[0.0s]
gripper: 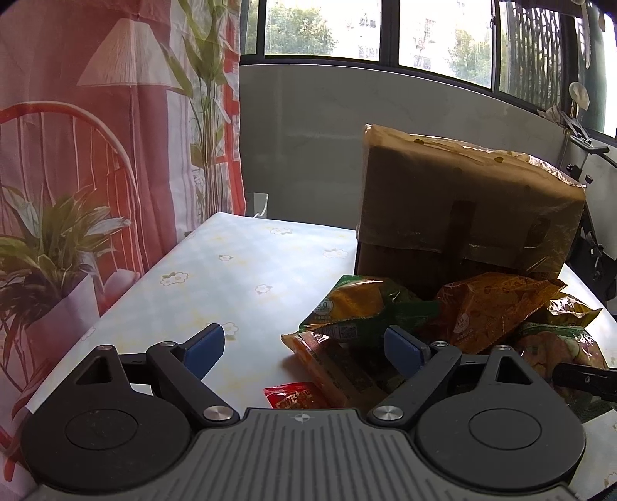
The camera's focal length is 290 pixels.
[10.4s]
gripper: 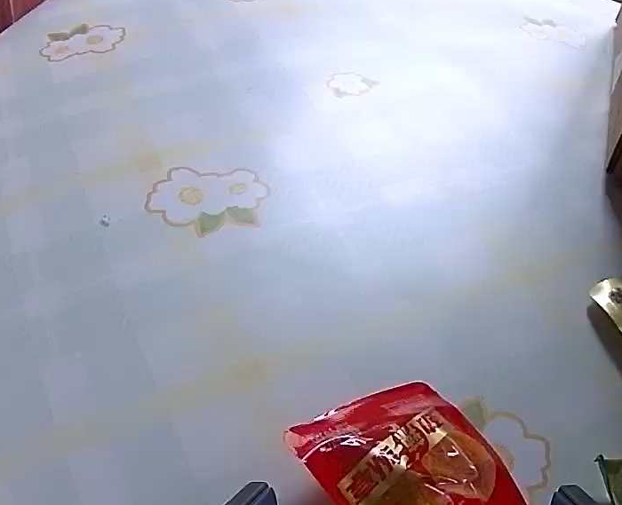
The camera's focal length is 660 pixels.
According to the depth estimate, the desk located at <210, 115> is 28.8 centimetres from the camera.
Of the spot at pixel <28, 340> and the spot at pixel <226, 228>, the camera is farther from the spot at pixel <226, 228>.
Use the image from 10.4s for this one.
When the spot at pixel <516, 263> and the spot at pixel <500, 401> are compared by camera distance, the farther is the spot at pixel <516, 263>.
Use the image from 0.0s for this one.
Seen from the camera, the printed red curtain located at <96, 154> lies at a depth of 31.3 centimetres.
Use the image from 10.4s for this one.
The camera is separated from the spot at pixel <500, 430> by 19.1 centimetres.
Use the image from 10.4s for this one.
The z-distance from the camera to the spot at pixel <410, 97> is 31.2 centimetres.
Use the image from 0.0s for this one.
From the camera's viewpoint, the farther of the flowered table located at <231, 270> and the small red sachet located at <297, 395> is the flowered table.
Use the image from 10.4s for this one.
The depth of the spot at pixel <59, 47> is 32.5 centimetres.
